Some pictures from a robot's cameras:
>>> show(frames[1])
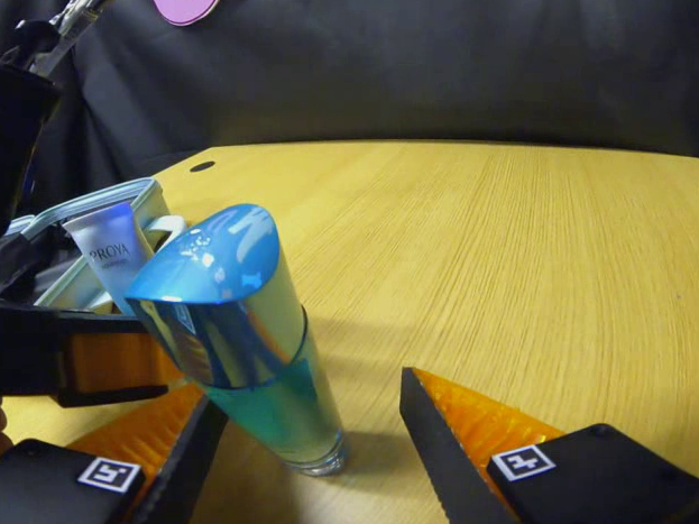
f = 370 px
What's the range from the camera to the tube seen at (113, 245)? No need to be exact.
~180 millimeters
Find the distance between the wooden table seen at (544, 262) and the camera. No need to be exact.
~262 millimeters
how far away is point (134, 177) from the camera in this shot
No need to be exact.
~1010 millimeters
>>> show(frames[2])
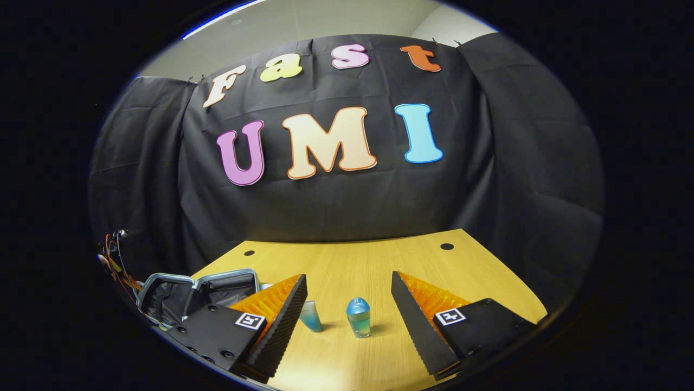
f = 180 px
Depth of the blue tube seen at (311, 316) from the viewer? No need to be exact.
~257 millimeters
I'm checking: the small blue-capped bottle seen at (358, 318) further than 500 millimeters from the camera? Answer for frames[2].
no
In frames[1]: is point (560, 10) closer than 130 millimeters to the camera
no
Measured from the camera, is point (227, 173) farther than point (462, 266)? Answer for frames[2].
yes
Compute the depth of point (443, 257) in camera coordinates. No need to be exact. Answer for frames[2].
~524 millimeters
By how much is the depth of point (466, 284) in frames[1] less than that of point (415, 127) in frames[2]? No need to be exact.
399 millimeters
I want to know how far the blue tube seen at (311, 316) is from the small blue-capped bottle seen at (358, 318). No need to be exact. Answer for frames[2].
~92 millimeters
